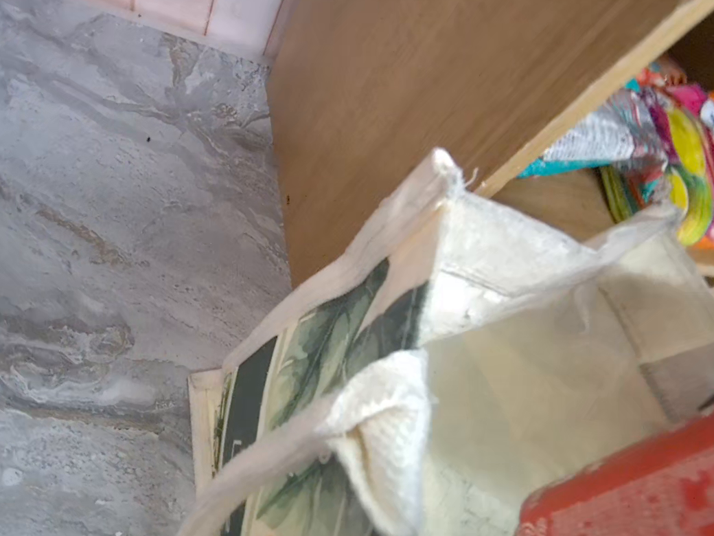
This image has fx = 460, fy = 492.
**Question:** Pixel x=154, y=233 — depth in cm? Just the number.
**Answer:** 35.2

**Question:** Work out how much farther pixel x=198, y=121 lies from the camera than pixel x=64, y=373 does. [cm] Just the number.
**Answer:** 14.6

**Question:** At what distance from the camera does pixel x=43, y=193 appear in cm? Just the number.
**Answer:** 32.1

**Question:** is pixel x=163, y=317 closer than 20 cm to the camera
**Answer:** no

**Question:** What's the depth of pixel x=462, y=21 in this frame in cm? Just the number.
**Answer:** 24.1

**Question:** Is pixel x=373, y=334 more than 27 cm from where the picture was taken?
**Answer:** no

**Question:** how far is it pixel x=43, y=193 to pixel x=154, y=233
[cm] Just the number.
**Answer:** 8.1

